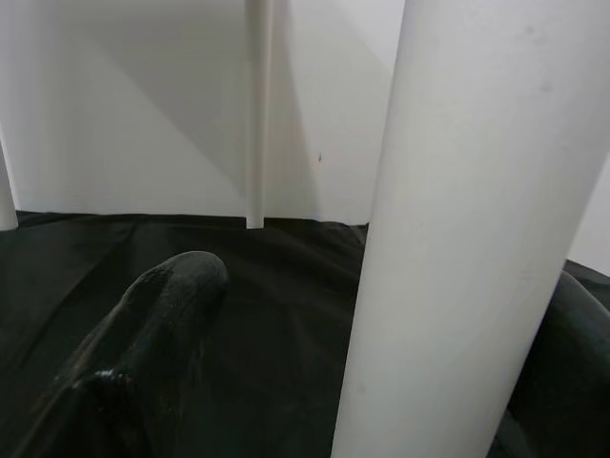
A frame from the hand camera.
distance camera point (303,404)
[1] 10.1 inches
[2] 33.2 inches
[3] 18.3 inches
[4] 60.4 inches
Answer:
1
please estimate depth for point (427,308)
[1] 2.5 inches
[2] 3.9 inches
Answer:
1
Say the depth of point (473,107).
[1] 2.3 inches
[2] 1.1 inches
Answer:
1
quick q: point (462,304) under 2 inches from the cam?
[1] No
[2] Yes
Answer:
1
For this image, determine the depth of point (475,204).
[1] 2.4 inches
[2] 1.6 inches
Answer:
1
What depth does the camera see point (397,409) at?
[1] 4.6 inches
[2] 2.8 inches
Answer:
2
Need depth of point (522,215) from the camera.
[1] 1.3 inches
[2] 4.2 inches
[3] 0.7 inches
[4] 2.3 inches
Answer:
4
